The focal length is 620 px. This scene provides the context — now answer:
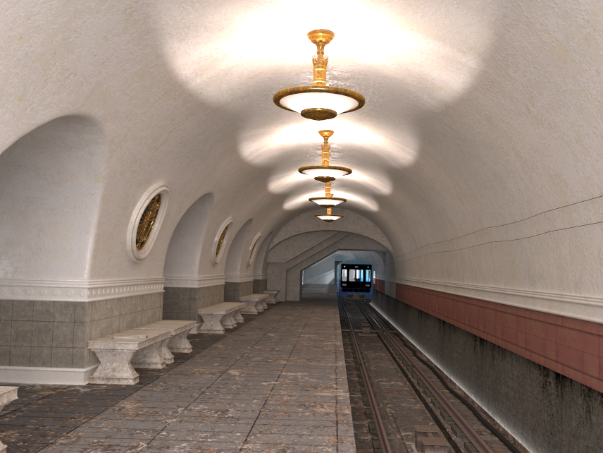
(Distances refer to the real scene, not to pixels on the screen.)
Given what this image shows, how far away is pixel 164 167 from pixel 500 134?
15.0ft

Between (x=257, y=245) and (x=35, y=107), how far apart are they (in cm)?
1652

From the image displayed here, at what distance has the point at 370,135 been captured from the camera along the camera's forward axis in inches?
450

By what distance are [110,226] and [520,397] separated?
6213 mm

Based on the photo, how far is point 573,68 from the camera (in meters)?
5.03

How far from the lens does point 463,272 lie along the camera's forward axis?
1257 cm

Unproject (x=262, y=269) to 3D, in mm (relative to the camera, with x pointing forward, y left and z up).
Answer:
(25577, 1594, -1772)

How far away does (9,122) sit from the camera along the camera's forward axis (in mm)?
5019

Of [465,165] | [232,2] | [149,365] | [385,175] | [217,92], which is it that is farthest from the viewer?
[385,175]

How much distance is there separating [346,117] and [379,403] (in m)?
5.14

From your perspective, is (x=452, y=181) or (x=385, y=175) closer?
(x=452, y=181)

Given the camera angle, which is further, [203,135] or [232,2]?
[203,135]

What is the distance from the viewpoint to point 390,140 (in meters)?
11.3

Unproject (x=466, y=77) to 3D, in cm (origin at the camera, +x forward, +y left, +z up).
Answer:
(678, -180, 162)

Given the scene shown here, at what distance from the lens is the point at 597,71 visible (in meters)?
4.79

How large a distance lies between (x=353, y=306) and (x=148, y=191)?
37.2 meters

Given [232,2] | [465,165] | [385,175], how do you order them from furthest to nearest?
[385,175]
[465,165]
[232,2]

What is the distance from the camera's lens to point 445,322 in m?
15.2

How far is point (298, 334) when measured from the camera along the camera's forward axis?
13.8 meters

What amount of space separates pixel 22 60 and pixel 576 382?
20.9 ft

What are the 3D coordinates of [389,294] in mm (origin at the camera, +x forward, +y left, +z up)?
(29580, -4173, -3233)

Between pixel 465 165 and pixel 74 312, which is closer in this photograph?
pixel 74 312

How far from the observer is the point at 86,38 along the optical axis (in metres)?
5.13
